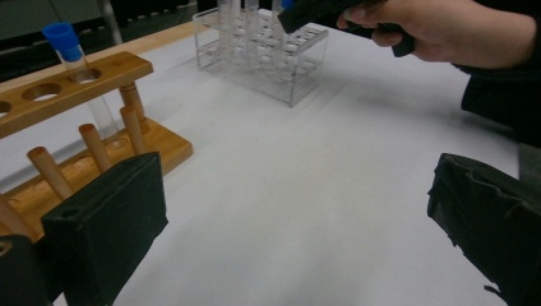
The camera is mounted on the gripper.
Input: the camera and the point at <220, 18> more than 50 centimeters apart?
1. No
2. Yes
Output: 1. No
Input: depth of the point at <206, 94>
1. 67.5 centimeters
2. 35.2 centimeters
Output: 2. 35.2 centimeters
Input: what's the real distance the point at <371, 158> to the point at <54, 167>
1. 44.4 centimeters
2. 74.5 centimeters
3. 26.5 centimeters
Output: 3. 26.5 centimeters
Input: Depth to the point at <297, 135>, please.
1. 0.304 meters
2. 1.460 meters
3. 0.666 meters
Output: 1. 0.304 meters
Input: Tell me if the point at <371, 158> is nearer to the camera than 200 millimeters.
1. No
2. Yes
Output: 1. No
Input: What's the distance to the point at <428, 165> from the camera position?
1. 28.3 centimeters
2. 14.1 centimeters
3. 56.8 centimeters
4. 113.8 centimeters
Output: 1. 28.3 centimeters
